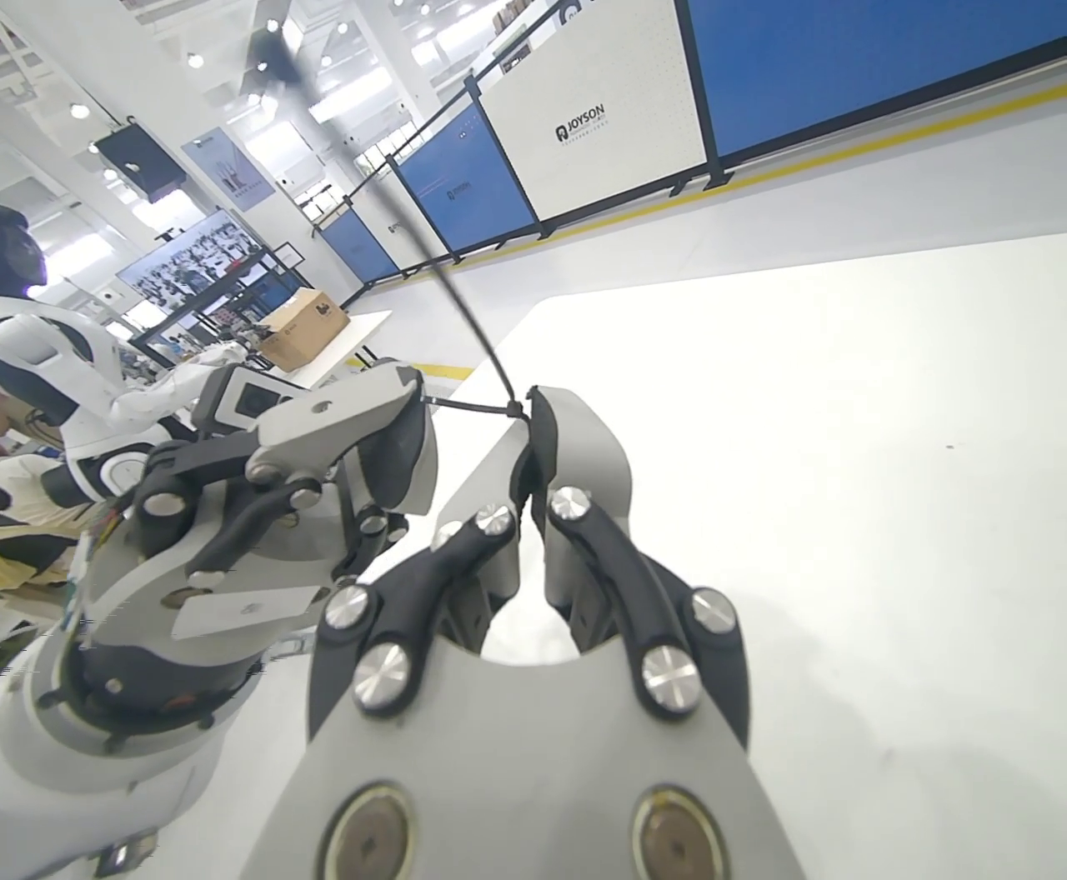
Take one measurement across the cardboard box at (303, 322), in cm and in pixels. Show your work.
True span: about 36.2 cm
Edges: (268, 358), (329, 297)
Span in the image = sqrt((329 - 268)^2 + (358 - 297)^2) = 86 px
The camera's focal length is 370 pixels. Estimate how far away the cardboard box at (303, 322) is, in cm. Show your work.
Distance from the camera = focal length * true span / span in the image = 370 * 36.2 / 86 = 155.7 cm
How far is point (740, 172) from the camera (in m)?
2.13
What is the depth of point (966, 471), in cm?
22.5
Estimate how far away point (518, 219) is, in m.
3.13
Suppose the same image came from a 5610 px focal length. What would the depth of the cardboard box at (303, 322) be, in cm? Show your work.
Distance from the camera = focal length * true span / span in the image = 5610 * 36.2 / 86 = 2361.4 cm
